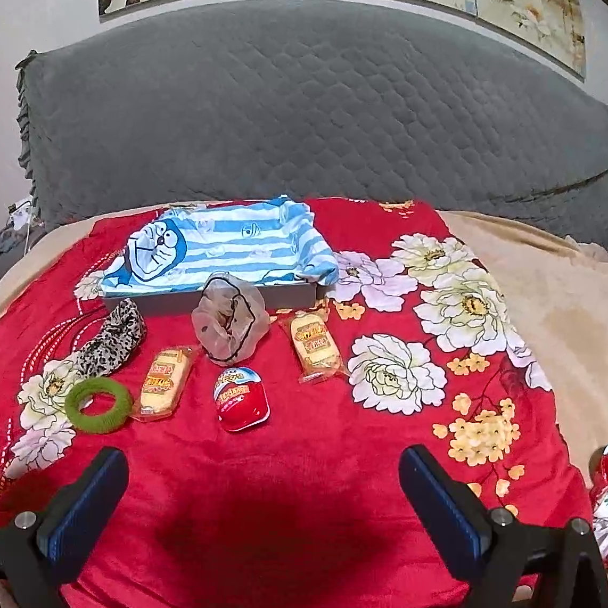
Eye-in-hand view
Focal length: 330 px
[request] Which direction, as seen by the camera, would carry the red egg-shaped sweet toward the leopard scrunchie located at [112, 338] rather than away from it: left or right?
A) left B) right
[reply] A
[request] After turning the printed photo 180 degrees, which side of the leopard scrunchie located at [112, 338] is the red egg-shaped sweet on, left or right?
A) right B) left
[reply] B
